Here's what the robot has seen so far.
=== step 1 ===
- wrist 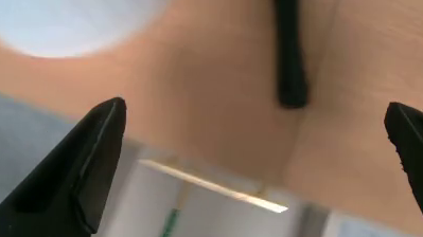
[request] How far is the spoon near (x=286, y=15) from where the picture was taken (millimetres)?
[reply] 251 millimetres
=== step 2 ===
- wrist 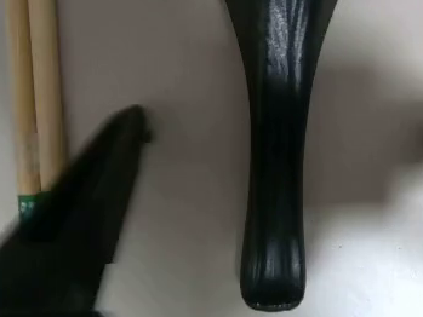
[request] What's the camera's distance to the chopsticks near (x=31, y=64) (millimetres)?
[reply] 126 millimetres
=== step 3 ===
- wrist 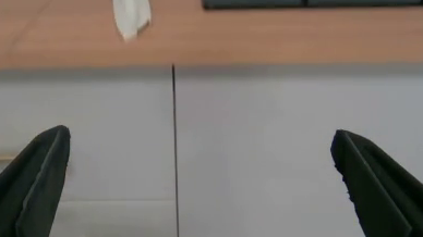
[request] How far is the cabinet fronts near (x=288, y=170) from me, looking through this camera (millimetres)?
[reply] 466 millimetres
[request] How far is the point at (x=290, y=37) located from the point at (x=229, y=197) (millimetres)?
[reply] 238 millimetres
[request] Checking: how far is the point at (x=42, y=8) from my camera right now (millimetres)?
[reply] 391 millimetres
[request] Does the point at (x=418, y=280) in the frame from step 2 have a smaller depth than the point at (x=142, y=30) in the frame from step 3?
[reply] yes
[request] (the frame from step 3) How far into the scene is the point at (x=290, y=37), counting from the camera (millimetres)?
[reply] 356 millimetres
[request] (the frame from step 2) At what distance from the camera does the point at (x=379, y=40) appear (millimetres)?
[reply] 121 millimetres
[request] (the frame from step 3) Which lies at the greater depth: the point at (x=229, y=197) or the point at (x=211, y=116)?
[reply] the point at (x=229, y=197)
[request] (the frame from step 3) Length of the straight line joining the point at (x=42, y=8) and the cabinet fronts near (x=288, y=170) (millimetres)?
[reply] 350 millimetres
